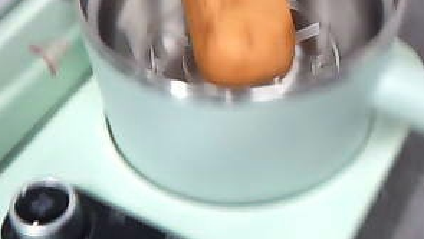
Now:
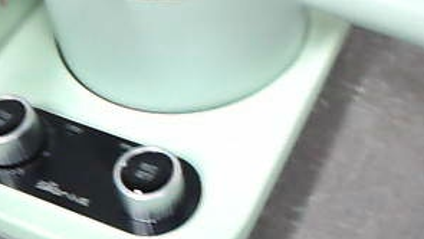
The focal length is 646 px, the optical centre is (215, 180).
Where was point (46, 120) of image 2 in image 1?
[90, 206]
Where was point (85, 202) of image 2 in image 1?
out of view
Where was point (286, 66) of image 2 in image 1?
[348, 162]
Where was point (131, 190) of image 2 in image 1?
out of view
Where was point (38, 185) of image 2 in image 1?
out of view
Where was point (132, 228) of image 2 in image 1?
out of view
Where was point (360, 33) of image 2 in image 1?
out of view
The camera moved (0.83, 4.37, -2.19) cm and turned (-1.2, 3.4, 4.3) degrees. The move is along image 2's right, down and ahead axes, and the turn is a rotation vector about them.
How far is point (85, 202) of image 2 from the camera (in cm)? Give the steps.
In image 1: out of view, so can't triangulate
Depth by eye ~ 32.4 cm
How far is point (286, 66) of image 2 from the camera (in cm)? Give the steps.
In image 1: (348, 162)
Lens distortion: small
Without the rotation = (348, 162) rotated by (1.2, -3.4, -4.3) degrees = (306, 140)
Disparity in y = 140 - 66 = 74 px
Pixels from centre = 140 - 180 = -40 px
Depth = (focal length * move down - pixels from centre * move ahead) / disparity = (646 * 4.37 - (-40) * (-2.19)) / 74 = (2823.02 - 87.6) / 74 = 2735.42 / 74 = 37.0 cm
